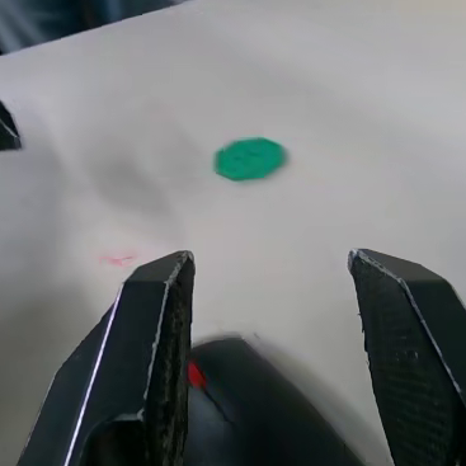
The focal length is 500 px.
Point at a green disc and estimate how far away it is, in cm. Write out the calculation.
Position in the image: (246, 159)
Opposite edges: (215, 164), (284, 154)
Apparent size = sqrt((284 - 215)^2 + (164 - 154)^2) = 70 px
Actual size ≈ 4.7 cm
Depth = focal length * actual size / apparent size = 500 * 4.7 / 70 = 33.6 cm
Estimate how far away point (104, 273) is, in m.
0.29
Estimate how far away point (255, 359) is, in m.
0.20
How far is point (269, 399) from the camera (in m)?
0.18
